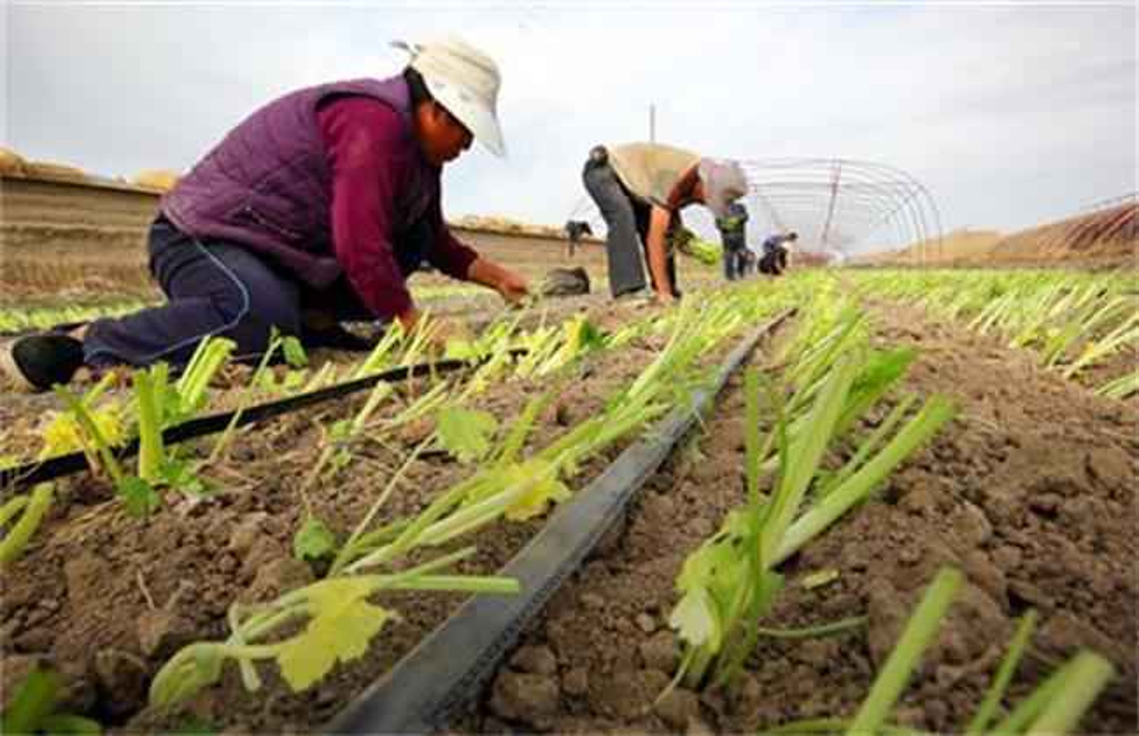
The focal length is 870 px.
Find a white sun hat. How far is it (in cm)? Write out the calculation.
Position in the image: (461, 84)
Opposite edges: (428, 42), (505, 155)
Apparent span = sqrt((505 - 428)^2 + (155 - 42)^2) = 137 px
Actual span: about 30.9 cm
Distance = focal length * actual span / apparent span = 870 * 30.9 / 137 = 196.2 cm
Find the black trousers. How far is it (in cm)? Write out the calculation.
Position in the image: (223, 300)
Opposite edges: (90, 328), (426, 251)
Apparent span = sqrt((426 - 90)^2 + (328 - 251)^2) = 345 px
Actual span: about 77.0 cm
Distance = focal length * actual span / apparent span = 870 * 77.0 / 345 = 194.2 cm
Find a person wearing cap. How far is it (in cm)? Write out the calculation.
Position in the image: (652, 207)
Opposite edges: (610, 291), (684, 151)
Apparent span = sqrt((684 - 610)^2 + (291 - 151)^2) = 158 px
Actual span: about 70.1 cm
Distance = focal length * actual span / apparent span = 870 * 70.1 / 158 = 386.0 cm
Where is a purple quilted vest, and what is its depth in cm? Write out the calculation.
Position in the image: (288, 183)
Opposite edges: (176, 221), (414, 141)
Apparent span = sqrt((414 - 176)^2 + (221 - 141)^2) = 251 px
Actual span: about 56.4 cm
Distance = focal length * actual span / apparent span = 870 * 56.4 / 251 = 195.5 cm
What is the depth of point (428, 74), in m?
1.948
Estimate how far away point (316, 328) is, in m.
2.380
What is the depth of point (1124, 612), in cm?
75.8
